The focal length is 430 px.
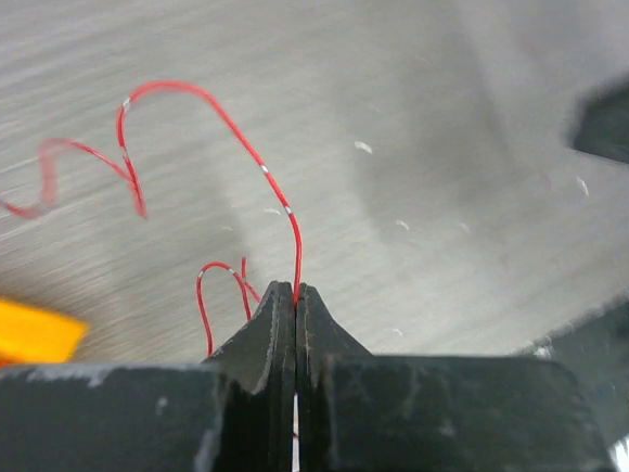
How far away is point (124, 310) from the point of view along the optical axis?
0.268 m

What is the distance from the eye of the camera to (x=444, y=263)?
12.49 inches

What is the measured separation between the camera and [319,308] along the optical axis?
4.57 inches

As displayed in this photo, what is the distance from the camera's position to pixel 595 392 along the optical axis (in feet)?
1.117

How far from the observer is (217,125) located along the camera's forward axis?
11.25 inches

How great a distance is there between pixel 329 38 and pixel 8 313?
26.7 cm

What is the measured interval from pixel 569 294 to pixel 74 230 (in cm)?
36.6

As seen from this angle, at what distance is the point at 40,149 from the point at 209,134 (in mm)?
105

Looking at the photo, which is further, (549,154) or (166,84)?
(549,154)

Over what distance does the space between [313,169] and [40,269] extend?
187mm

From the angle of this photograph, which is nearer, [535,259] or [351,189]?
[351,189]

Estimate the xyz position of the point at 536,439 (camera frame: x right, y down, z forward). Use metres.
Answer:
(0.016, 0.015, 0.031)

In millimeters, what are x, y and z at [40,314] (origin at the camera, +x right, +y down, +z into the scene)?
(-154, 44, 233)

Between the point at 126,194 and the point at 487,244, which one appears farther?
the point at 487,244

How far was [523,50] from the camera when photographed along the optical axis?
338mm

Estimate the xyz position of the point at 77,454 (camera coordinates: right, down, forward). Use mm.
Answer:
(-17, 16, 29)

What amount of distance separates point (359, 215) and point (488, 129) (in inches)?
4.87

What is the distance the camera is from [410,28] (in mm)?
318

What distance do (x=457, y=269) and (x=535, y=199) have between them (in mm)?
87

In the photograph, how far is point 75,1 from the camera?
269mm

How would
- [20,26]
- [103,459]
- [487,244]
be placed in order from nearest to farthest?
[103,459]
[20,26]
[487,244]

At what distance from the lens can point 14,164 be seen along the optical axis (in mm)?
258

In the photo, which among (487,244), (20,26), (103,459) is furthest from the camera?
(487,244)
